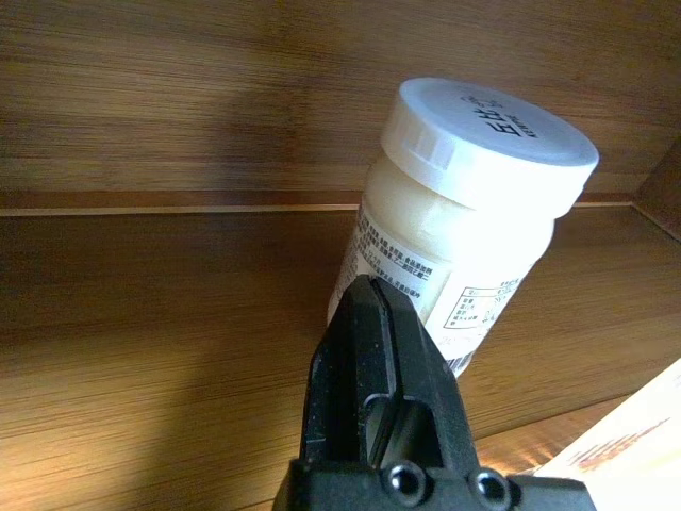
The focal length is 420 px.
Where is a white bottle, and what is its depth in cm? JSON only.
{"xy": [471, 180], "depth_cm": 10.8}
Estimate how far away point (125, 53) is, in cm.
17.9
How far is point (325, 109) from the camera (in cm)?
22.6
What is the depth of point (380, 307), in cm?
9.0
